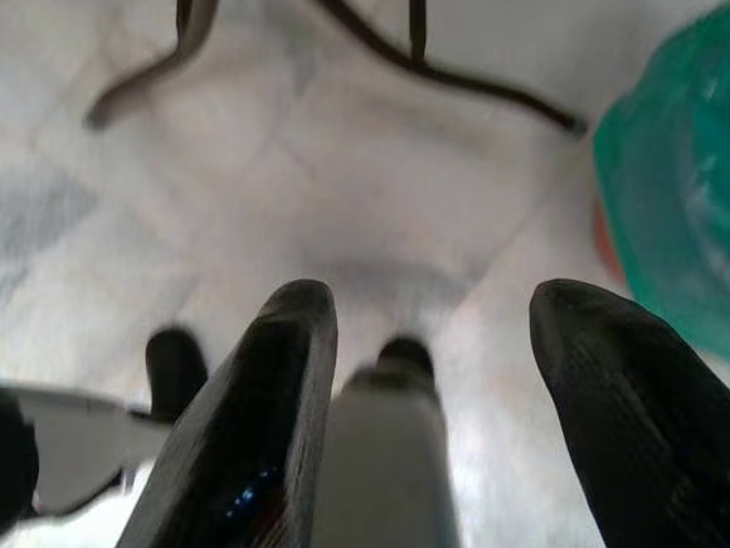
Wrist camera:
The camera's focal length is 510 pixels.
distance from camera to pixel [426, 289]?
about 620 millimeters
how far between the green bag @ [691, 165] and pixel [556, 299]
about 320 millimeters
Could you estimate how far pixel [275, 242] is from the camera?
about 640 millimeters
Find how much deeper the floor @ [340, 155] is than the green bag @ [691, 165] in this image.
about 303 millimeters
